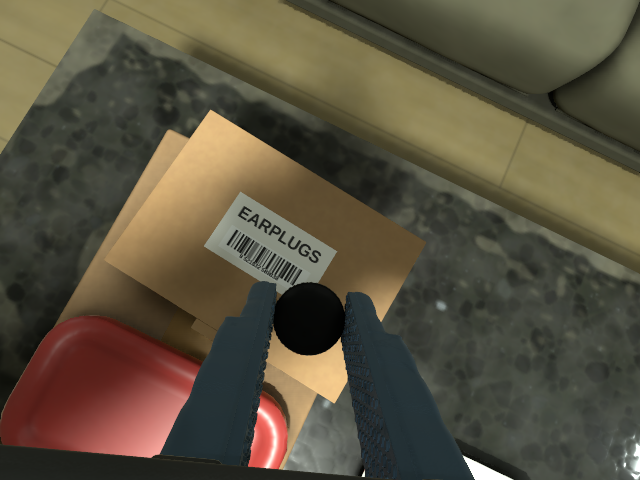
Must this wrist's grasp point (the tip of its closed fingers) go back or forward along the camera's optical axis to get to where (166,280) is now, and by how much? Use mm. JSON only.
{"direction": "forward", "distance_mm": 52}

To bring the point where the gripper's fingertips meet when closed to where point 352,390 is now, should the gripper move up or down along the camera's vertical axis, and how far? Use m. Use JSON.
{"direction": "down", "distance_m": 0.020}

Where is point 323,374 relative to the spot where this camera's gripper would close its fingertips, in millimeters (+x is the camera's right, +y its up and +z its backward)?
(7, -46, -51)

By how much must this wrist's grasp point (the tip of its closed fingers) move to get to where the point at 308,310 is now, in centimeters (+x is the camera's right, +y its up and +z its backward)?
(0.0, 0.2, 1.0)

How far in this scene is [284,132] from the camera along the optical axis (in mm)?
449

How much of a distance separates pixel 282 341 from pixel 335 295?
0.031m

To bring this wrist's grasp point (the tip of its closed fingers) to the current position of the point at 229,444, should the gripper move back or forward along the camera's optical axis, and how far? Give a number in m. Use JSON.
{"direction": "back", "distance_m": 0.113}

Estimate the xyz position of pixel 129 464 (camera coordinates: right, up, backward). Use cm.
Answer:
(-3.0, -3.5, -6.9)

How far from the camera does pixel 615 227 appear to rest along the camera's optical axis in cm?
91.3

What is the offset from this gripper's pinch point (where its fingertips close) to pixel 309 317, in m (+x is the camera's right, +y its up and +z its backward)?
(0.000, -0.001, 0.010)

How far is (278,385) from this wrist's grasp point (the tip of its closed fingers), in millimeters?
114

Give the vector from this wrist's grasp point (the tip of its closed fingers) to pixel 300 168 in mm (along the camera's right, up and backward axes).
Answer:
(-7, 78, -69)

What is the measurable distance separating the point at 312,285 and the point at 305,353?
0.099ft

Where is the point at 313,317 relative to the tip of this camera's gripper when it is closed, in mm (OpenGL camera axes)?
(2, -1, 10)

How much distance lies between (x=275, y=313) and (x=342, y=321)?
1.19 inches

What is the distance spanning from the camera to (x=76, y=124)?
0.433 m

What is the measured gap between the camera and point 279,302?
195 mm

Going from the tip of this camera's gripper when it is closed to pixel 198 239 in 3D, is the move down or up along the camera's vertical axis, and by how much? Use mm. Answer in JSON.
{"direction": "up", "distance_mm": 34}

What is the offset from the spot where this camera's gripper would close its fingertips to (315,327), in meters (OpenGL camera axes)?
(0.003, -0.006, 0.011)

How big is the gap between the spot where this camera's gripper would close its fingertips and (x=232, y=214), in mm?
92
